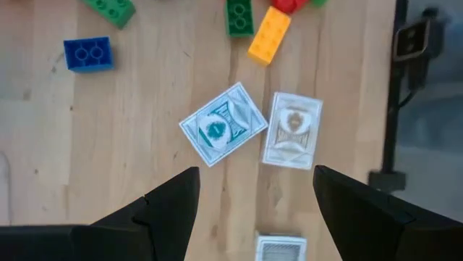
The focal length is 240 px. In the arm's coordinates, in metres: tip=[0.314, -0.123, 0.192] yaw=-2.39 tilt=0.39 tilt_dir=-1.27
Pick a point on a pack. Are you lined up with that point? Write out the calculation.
Pack: pixel (224, 124)
Going straight down, the gripper lands at: (216, 149)
Offset right in the image ≈ 0.010 m
Offset up in the image ≈ 0.030 m
Image right, in the arm's axes = (cos(yaw), sin(yaw)) = (cos(-2.39), sin(-2.39)) = (-0.731, -0.683)
Image up, in the arm's axes = (-sin(yaw), cos(yaw)) = (0.683, -0.731)
Move = offset right × image right + offset up × image up = 0.010 × (-0.731, -0.683) + 0.030 × (0.683, -0.731) = (0.013, -0.029) m
Goal = tip + move = (0.314, -0.123) + (0.013, -0.029) = (0.327, -0.152) m
Length of the move = √(0.013² + (-0.029)²) = 0.032 m
Lined up (within 0.02 m)? 0.032 ≥ 0.02, so no
